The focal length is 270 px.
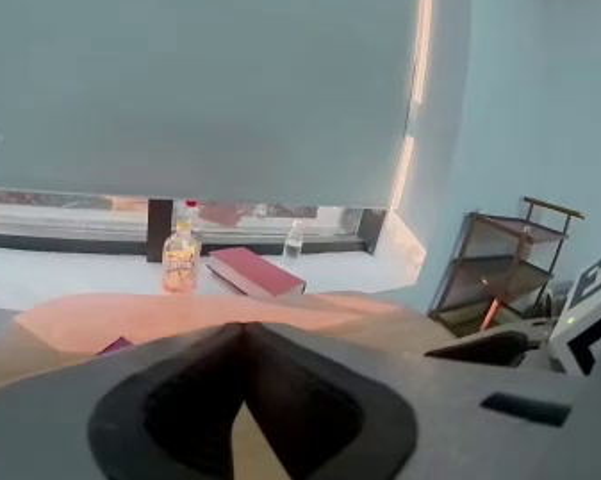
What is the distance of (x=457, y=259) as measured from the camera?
48.65 inches

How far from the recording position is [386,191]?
1119mm

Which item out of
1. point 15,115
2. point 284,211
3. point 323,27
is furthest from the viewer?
point 284,211

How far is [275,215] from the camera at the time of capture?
1.239 metres

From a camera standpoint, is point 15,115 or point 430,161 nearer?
point 15,115

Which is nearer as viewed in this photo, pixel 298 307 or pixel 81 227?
pixel 298 307

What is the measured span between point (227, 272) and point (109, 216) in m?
0.503

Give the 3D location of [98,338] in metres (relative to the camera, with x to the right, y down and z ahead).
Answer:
(-0.359, 0.200, 0.409)

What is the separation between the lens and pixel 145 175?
0.632 m

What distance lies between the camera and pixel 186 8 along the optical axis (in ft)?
1.625

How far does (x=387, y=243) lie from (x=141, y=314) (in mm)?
1033

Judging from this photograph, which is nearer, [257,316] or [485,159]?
[257,316]

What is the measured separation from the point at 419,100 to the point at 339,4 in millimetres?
511

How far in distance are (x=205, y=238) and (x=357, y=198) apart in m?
0.593

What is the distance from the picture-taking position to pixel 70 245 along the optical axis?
686 mm

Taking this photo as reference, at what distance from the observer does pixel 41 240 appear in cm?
63.1

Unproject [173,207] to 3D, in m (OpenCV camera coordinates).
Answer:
(-0.376, -0.089, 0.741)

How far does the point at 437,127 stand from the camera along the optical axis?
0.967 meters

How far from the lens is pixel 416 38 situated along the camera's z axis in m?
0.898

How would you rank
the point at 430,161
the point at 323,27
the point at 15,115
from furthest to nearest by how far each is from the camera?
1. the point at 430,161
2. the point at 323,27
3. the point at 15,115

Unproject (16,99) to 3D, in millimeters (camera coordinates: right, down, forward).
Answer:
(-698, -332, 377)

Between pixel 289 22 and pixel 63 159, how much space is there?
30.11 inches

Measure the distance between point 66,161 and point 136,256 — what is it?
15.48 inches
